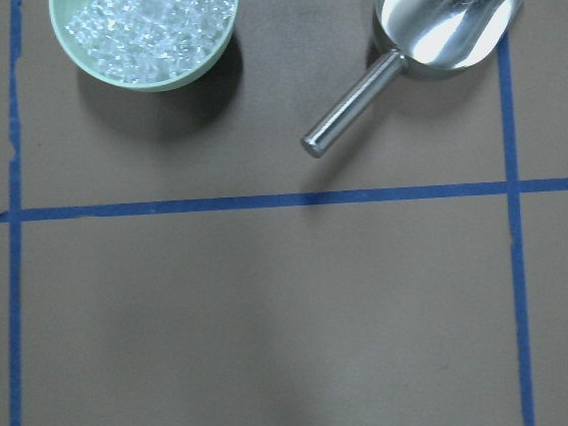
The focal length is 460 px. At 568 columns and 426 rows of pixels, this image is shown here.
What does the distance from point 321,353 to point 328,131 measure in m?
0.17

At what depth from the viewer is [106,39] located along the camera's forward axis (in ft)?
1.15

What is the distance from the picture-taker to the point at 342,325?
0.36 m

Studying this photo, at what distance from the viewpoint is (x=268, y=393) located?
361mm

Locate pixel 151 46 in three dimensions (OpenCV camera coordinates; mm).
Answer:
(-99, -125, 351)

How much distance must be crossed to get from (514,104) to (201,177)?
258 millimetres

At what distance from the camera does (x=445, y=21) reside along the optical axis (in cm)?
34.8

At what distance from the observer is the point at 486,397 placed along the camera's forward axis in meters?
0.35

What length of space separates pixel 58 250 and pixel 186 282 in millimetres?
107

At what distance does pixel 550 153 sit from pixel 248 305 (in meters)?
0.27

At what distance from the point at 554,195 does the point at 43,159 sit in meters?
0.41

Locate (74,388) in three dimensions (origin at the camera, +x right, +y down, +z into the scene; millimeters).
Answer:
(-166, 139, 367)

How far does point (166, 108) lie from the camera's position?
0.38m

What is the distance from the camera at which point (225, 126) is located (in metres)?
0.38

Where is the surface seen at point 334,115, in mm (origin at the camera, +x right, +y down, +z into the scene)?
(35, -67, 320)

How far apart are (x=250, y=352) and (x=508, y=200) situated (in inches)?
9.31

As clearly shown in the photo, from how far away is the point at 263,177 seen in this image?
37.3cm

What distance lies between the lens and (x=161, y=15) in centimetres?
35.0
